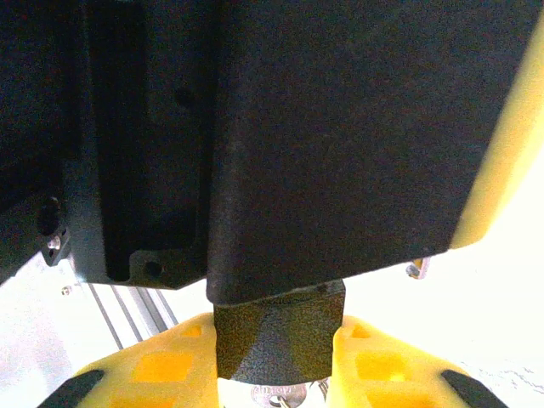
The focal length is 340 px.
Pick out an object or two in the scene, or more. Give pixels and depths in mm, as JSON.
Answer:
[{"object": "dark block", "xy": [276, 348], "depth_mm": 85}, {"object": "black housing", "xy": [340, 127], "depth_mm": 38}]

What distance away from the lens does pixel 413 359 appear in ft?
0.222

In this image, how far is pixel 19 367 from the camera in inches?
15.19

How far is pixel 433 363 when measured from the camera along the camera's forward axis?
6.6 centimetres

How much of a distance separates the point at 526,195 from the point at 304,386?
0.113 meters

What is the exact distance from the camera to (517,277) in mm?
135

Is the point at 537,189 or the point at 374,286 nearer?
the point at 537,189

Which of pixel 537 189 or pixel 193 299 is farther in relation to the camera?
pixel 193 299

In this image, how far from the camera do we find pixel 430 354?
7.1cm

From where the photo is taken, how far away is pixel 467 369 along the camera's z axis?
147 millimetres

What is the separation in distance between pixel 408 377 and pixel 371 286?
105 millimetres

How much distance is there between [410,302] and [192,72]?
15.3cm

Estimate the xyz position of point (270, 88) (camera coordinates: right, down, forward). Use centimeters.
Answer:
(0.0, -1.3, 3.6)

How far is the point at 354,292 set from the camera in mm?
172

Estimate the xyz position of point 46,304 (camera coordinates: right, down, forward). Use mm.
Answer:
(-246, 107, 361)

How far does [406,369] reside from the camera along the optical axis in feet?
0.221

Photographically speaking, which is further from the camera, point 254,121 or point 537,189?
point 537,189
